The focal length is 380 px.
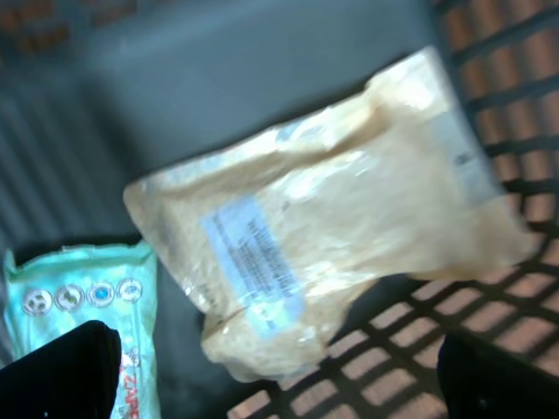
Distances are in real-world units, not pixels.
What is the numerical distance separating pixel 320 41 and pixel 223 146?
9.6cm

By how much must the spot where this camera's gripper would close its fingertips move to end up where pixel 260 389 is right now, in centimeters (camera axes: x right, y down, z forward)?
(-1.1, 8.1, 14.5)

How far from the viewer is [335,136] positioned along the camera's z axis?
0.753 feet

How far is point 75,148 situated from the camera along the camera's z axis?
21.6 cm

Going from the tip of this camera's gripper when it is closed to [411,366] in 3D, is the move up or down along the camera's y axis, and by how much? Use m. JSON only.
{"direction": "down", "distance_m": 0.054}

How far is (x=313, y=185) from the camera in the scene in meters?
0.218

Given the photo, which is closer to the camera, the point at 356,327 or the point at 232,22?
the point at 232,22

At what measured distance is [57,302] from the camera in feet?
0.663

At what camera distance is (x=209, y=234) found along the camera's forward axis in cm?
21.5

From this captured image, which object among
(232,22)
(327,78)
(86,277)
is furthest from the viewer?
(327,78)

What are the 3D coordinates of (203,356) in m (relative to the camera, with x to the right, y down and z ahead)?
(-0.049, 0.095, 0.241)

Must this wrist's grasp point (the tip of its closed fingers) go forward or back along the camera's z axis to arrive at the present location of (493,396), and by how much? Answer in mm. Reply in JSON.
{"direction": "back", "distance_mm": 22}

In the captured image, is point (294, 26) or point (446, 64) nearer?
point (294, 26)

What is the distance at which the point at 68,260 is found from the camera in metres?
0.206

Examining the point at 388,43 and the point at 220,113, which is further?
the point at 388,43

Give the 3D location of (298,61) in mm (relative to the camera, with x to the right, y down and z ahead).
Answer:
(13, -97, 248)

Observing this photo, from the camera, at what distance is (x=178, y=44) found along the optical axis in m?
0.226

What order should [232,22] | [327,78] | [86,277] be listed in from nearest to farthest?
[86,277], [232,22], [327,78]

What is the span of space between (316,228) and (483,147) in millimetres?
147

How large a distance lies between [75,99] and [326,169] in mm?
149

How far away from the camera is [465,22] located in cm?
24.5

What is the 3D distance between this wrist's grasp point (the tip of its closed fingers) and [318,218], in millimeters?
129

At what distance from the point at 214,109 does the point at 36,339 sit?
16.4cm

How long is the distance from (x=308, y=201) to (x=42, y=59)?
16.2 cm

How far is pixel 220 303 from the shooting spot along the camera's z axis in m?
0.219

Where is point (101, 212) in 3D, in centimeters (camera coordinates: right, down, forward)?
(-10.5, 0.2, 22.3)

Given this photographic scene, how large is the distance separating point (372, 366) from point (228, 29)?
22.2 cm
